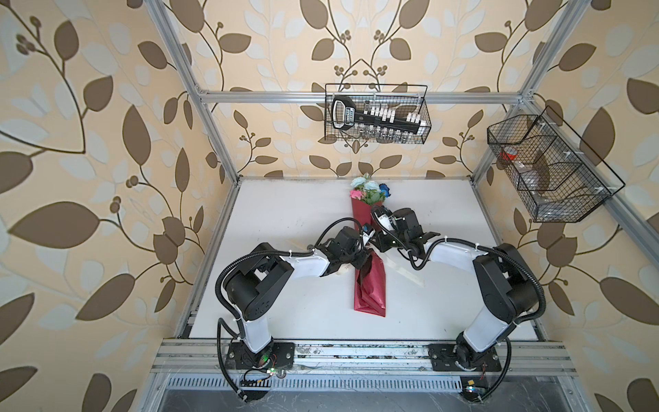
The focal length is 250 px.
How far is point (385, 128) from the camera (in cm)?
87.7
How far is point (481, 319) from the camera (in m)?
0.57
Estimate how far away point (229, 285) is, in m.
0.50
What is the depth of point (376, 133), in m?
0.91
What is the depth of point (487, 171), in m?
1.19
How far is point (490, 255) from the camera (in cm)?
51.6
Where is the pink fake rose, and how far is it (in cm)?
(356, 194), 109.2 cm
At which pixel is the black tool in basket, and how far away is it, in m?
(345, 116), 0.879 m
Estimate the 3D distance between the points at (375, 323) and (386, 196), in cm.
52.6
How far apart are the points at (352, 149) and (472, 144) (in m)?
0.53
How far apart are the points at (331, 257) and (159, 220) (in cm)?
54.3
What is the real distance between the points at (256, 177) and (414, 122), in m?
0.80
